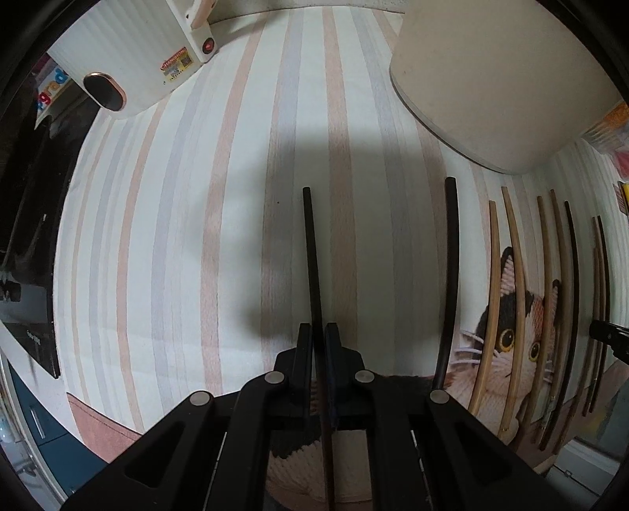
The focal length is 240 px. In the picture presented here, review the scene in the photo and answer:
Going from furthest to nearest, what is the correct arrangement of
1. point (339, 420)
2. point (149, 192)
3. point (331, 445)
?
point (149, 192)
point (331, 445)
point (339, 420)

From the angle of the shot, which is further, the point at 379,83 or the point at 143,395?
the point at 379,83

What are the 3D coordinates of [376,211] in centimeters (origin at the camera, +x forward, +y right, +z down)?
(13.4, 3.4, -3.3)

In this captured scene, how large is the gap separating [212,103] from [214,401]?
20.4cm

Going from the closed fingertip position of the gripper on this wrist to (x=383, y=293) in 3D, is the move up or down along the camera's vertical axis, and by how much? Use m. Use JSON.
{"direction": "up", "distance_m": 0.021}

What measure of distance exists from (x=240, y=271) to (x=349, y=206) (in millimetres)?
73

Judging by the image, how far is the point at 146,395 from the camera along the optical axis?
0.124 metres

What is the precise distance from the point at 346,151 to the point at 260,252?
0.082 metres

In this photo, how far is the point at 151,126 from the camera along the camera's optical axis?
0.494ft

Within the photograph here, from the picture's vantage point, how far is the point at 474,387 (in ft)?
0.387

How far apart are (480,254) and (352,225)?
0.087 meters

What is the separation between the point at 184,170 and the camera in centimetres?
14.3

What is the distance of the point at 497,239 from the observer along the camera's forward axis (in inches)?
5.06

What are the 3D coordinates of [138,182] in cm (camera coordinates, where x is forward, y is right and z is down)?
(14.4, -14.3, -6.8)

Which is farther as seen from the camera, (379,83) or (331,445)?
(379,83)

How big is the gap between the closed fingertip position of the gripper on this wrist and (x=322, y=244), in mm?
48

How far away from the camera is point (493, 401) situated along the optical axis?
0.377ft

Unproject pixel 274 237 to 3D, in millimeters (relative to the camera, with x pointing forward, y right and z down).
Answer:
(135, -24, -17)

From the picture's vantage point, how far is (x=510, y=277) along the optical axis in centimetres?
12.5

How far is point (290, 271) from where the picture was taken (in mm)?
132

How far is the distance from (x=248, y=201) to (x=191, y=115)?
4.17 inches

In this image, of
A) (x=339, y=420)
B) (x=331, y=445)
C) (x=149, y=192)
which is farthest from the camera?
(x=149, y=192)

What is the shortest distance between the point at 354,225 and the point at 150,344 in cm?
15.5

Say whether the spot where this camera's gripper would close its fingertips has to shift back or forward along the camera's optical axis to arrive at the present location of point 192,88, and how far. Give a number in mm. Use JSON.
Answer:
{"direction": "forward", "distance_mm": 23}

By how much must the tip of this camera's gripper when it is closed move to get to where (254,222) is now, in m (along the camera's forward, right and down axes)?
(0.005, -0.036, -0.061)

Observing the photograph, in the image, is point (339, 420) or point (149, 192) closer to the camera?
point (339, 420)

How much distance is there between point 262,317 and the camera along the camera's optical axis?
0.425 ft
